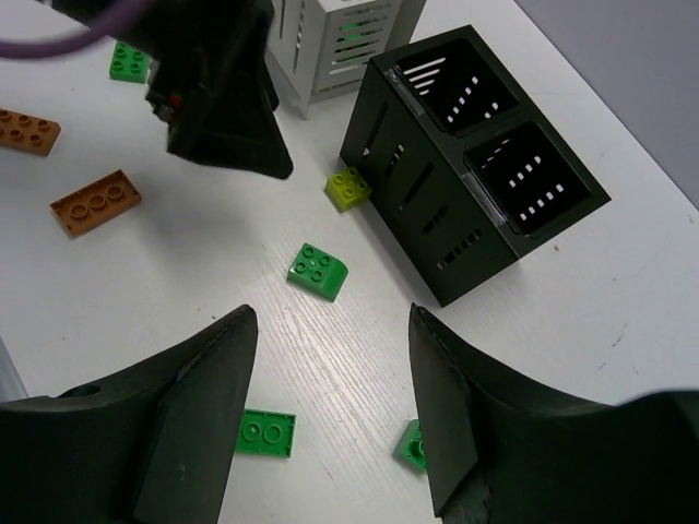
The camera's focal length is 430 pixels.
Prompt: How distant is point (481, 329) from point (222, 209), in centimeters? Round it. Don't use digits.
Response: Twenty-seven centimetres

Prompt: Checking: how far is point (222, 209) from my camera right now, in centimeters? Round it. Don't use digits.
Response: Forty centimetres

Prompt: ok so point (481, 329) and point (172, 456), which one is further away from the camera in this shot
Response: Point (481, 329)

Prompt: In three-dimensional space, how far apart are point (288, 393) and point (384, 70), in centimeters? Round it. Don't use digits.
Response: Twenty-seven centimetres

